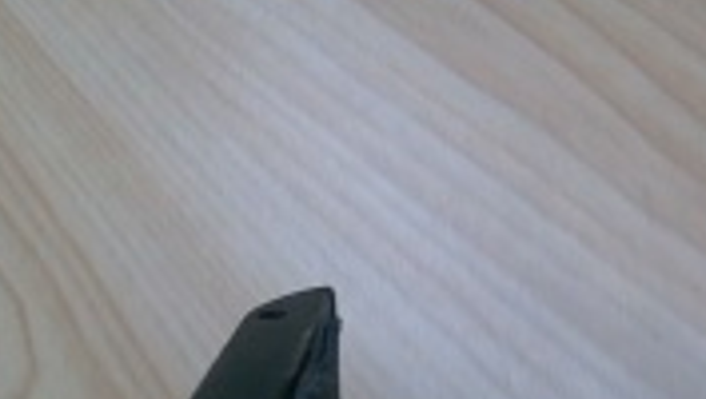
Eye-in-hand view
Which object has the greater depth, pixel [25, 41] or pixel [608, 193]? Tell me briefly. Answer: Pixel [25, 41] is deeper.
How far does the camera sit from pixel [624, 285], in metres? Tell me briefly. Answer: Depth: 0.147m.
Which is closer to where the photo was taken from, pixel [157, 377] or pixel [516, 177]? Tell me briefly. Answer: Pixel [157, 377] is nearer.
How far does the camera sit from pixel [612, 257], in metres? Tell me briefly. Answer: 0.151m, roughly.
